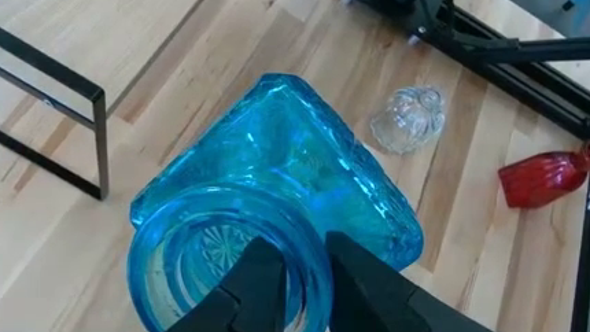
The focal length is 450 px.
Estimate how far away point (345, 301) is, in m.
0.09
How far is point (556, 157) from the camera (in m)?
0.51
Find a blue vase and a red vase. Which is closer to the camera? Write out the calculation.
Blue vase: pixel (276, 179), depth ~ 11.3 cm
Red vase: pixel (548, 176), depth ~ 50.9 cm
Compare the depths: 11.3 < 50.9
Closer to the camera: blue vase
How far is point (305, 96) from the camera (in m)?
0.12
